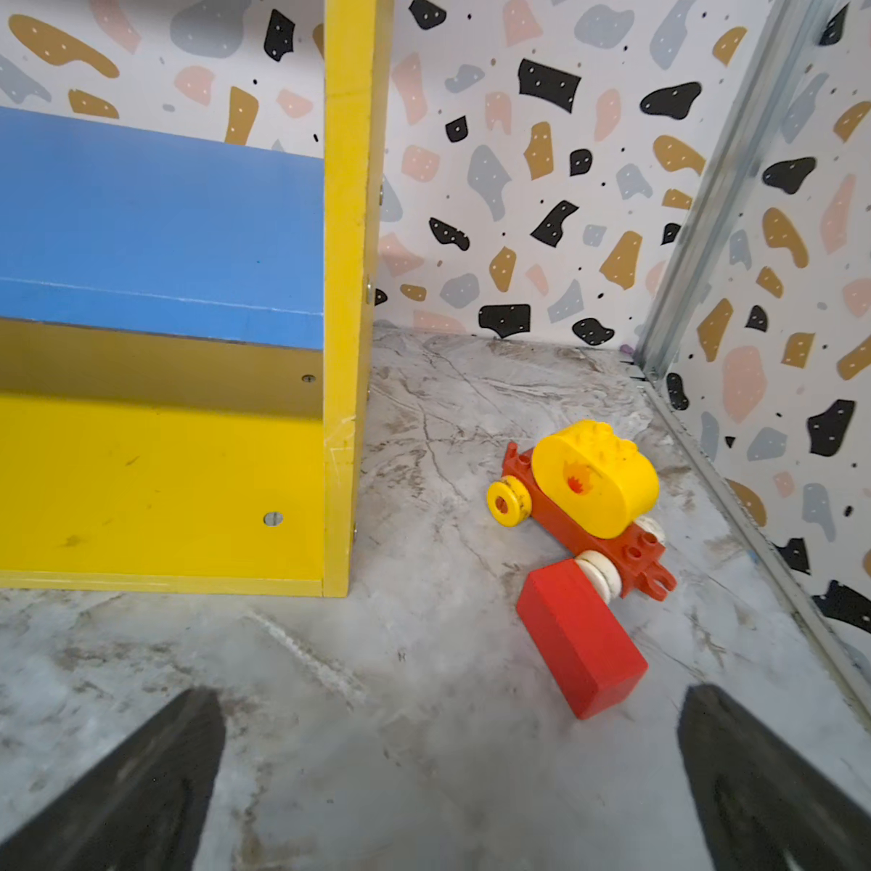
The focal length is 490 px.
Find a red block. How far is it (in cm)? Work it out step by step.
Location: (586, 648)
Opposite edges: (542, 656), (613, 616)
Size in the image = √((613 − 542)² + (656 − 616)²) = 81 px
Physical size ≈ 3.7 cm
Depth = focal length × physical size / size in the image = 490 × 3.7 / 81 = 22.4 cm
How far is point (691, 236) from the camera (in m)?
0.468
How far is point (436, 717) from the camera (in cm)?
21.0
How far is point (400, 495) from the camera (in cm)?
30.4
